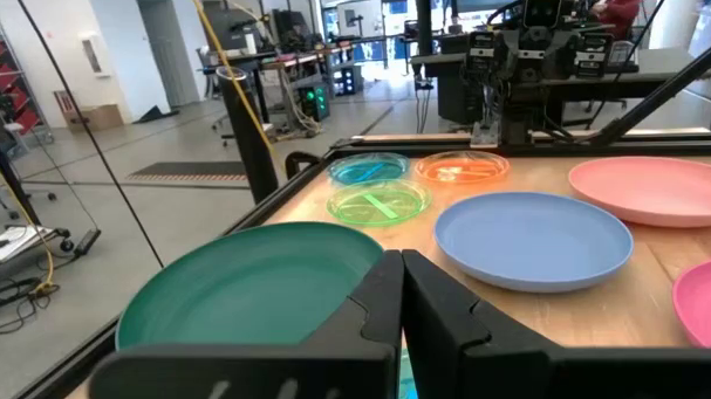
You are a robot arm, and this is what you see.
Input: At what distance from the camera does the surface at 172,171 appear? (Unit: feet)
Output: 13.7 feet
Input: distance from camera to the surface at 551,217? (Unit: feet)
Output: 1.5 feet
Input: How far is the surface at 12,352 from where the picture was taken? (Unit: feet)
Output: 6.0 feet
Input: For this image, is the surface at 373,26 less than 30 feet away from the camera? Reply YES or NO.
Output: YES
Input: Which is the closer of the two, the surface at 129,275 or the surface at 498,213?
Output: the surface at 498,213
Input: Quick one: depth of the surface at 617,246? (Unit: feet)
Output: 1.2 feet
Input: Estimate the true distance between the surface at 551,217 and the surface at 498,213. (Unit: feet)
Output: 0.2 feet
